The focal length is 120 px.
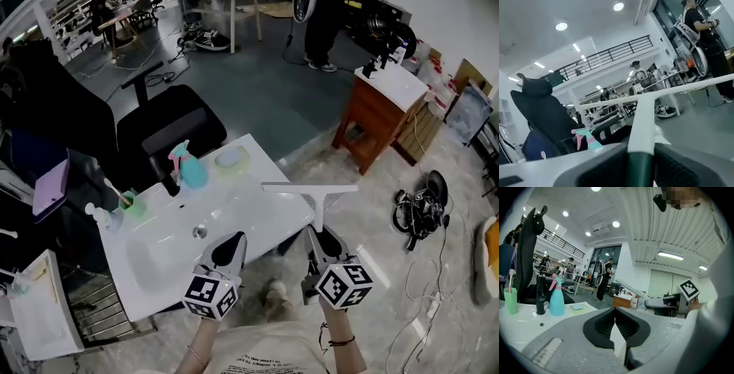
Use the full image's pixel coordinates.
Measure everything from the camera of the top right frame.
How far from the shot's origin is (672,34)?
4.98m

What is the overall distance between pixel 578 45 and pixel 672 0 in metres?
5.20

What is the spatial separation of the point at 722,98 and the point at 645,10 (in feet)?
19.16

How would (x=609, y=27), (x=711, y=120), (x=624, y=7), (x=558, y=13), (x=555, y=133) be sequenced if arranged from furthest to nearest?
1. (x=609, y=27)
2. (x=624, y=7)
3. (x=558, y=13)
4. (x=711, y=120)
5. (x=555, y=133)

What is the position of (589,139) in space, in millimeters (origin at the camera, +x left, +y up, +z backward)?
(103, -173, -464)

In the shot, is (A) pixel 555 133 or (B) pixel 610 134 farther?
(B) pixel 610 134

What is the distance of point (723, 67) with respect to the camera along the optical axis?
1.28 metres

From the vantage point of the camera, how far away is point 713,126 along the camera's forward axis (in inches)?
43.33

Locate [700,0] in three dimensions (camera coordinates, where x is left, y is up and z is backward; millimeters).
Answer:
(-2567, 3024, -2752)

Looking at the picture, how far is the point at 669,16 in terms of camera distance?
4562 mm

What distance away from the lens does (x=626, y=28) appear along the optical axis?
6.54 meters

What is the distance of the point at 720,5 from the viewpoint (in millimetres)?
2253

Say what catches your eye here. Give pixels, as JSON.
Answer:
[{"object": "blade", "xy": [711, 84]}]

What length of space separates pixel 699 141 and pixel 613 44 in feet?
20.87

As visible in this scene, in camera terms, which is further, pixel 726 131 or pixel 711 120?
pixel 711 120

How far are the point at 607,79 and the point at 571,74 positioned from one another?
1.96 m

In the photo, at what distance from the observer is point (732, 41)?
2.44 m

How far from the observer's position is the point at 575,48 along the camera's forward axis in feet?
21.80
